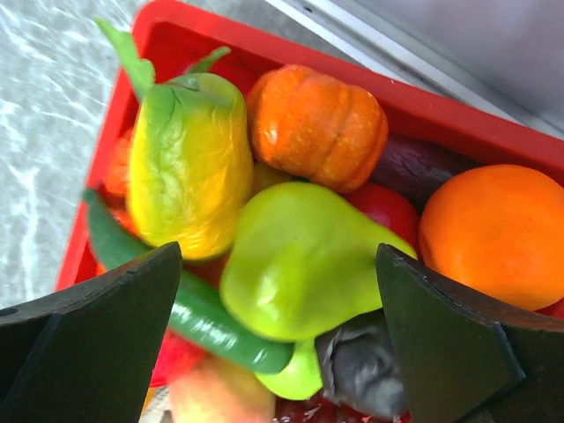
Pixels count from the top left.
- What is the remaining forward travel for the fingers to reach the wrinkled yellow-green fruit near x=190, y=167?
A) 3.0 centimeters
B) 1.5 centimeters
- A
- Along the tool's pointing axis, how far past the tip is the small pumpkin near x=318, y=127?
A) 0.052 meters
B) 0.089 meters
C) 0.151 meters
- A
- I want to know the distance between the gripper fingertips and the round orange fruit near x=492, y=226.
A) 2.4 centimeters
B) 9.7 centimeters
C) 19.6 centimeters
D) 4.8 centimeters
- B
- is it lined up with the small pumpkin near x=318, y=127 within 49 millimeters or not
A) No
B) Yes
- B
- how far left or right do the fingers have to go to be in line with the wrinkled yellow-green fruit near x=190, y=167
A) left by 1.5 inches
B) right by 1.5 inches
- A
